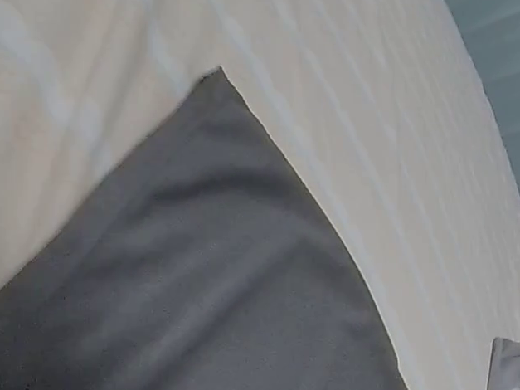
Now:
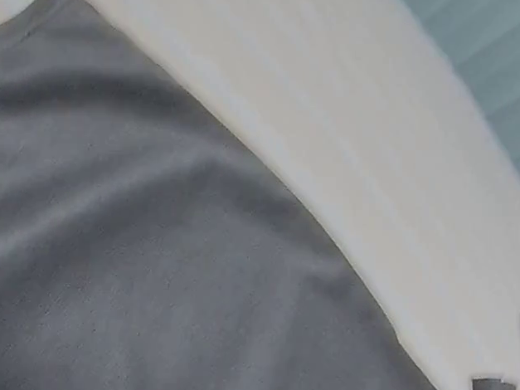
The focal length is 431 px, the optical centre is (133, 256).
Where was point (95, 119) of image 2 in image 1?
[234, 208]
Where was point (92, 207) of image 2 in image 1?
[229, 283]
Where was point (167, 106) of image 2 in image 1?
[279, 189]
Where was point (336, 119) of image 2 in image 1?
[384, 175]
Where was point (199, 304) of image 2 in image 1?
[281, 351]
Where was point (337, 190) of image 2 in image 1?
[375, 245]
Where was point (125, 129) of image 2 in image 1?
[252, 215]
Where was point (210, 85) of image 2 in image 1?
[303, 158]
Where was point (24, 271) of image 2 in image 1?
[190, 335]
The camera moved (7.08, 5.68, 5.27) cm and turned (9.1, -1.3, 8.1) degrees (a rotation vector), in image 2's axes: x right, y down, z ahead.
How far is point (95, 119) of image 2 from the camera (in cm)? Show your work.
In image 1: (234, 208)
Lens distortion: small
Corrected for the turn = (234, 208) rotated by (-9.1, 1.3, -8.1) degrees = (241, 262)
Shift in x = 241 - 95 = 146 px
Pixels from centre = 241 - 133 = 108 px
Depth = (focal length · move right - pixels from centre · move ahead) / shift = (431 · 7.08 - 108 · 5.27) / 146 = (3051.48 - 569.16) / 146 = 2482.32 / 146 = 17.0 cm
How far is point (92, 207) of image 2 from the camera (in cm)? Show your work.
In image 1: (229, 283)
Lens distortion: small
Corrected for the turn = (229, 283) rotated by (-9.1, 1.3, -8.1) degrees = (249, 338)
Shift in x = 249 - 92 = 157 px
Pixels from centre = 249 - 133 = 116 px
Depth = (focal length · move right - pixels from centre · move ahead) / shift = (431 · 7.08 - 116 · 5.27) / 157 = (3051.48 - 611.32) / 157 = 2440.16 / 157 = 15.5 cm
